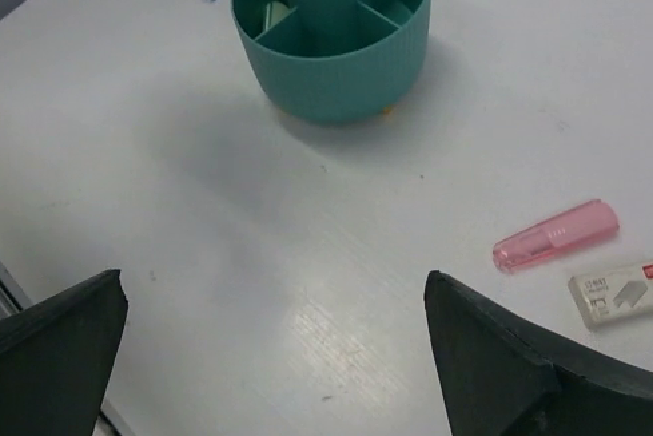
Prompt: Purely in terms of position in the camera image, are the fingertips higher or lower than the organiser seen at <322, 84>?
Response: The fingertips are lower in the camera image.

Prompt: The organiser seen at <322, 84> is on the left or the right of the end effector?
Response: From what I can see, right.

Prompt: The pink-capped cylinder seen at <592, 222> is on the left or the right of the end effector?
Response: From what I can see, right.

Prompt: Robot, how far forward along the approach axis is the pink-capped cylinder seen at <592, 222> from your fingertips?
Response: 14.5 cm ahead.

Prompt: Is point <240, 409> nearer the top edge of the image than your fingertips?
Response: No.

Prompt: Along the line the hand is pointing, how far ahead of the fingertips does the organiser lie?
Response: It's 23.3 cm.

